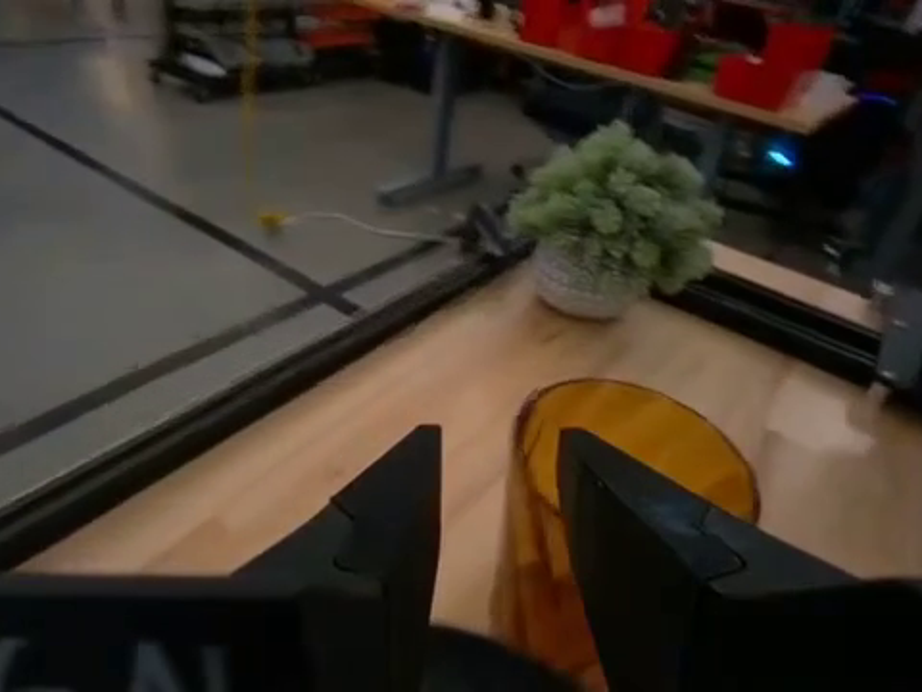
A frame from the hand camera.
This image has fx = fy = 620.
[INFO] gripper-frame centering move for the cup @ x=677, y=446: right: 0.078 m; down: 0.062 m
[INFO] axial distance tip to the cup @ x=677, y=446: 0.118 m
